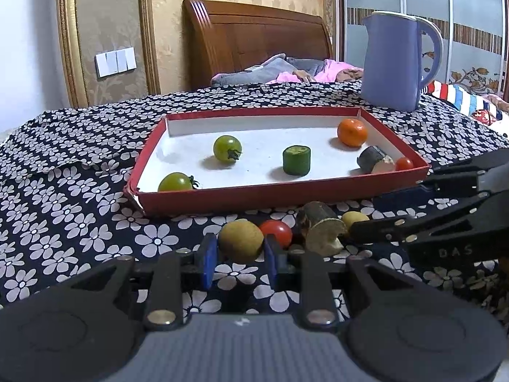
Tell me: right or left, which way does the black white-flowered cloth located at (44, 211) have to move to be centred across the width of the photo?
right
The black white-flowered cloth located at (44, 211) doesn't move. Which way, right or left, does the small round tan fruit located at (241, 237) need to travel in the image to reach it?
left
Considering only width, is the green fruit located at (227, 145) too wide to pass between fingers opened to 1.4 cm?
yes
Horizontally in the photo, is the path from the black white-flowered cloth located at (44, 211) to the red tray located at (180, 142) to the right or to the left?
right
In comparison with the green fruit located at (227, 145), is the black white-flowered cloth located at (44, 211) positioned left or right in the photo?
left
If a person carried the red tray located at (180, 142) to the black white-flowered cloth located at (44, 211), would they be moving it farther from the camera or closer to the camera?
closer
To bring the red tray located at (180, 142) over to the black white-flowered cloth located at (44, 211), does the robot need to move it down or up in the image?
down
Which is it in the photo: is the green fruit located at (227, 145) up or down from the small round tan fruit located at (241, 237)?
up
